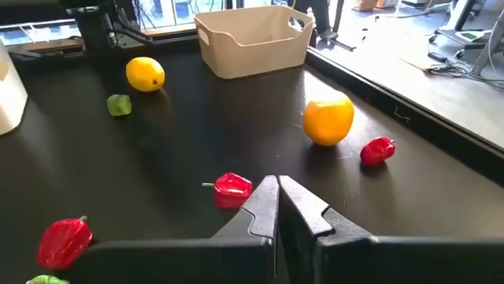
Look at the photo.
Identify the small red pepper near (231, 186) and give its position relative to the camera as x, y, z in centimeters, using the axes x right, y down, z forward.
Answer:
-2.3, 4.0, 23.1
